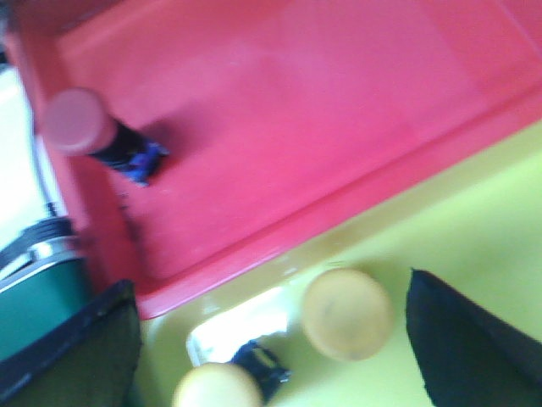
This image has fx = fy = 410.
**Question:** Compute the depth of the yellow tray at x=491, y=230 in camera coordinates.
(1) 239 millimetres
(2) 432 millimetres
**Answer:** (1) 239 millimetres

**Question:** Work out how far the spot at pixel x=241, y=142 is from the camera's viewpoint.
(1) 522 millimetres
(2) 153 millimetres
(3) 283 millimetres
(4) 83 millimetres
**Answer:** (3) 283 millimetres

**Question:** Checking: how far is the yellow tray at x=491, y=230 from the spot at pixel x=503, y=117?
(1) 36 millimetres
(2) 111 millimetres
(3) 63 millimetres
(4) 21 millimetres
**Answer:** (3) 63 millimetres

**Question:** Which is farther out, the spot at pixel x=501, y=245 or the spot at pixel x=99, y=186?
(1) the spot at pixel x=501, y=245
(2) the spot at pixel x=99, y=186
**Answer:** (2) the spot at pixel x=99, y=186

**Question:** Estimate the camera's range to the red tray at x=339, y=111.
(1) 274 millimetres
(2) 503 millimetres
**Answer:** (1) 274 millimetres

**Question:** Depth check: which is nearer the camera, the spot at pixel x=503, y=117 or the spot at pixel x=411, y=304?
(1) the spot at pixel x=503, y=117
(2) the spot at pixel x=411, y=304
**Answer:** (2) the spot at pixel x=411, y=304

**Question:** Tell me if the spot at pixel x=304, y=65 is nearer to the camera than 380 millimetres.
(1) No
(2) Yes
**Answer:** (2) Yes

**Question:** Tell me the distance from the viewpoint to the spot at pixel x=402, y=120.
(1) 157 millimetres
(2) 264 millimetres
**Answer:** (2) 264 millimetres

